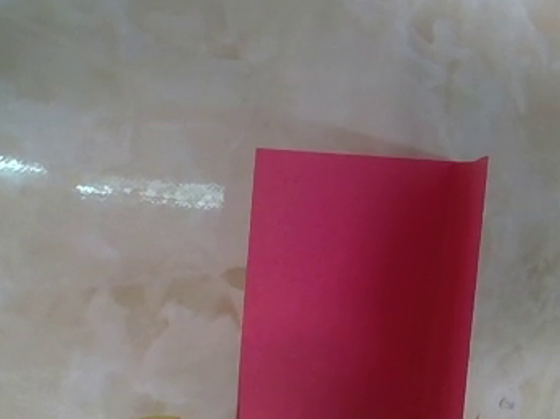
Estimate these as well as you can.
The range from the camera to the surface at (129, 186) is 17.9cm.
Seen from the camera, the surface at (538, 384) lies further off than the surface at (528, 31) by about 5.0cm.
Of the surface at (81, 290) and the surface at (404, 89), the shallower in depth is the surface at (81, 290).
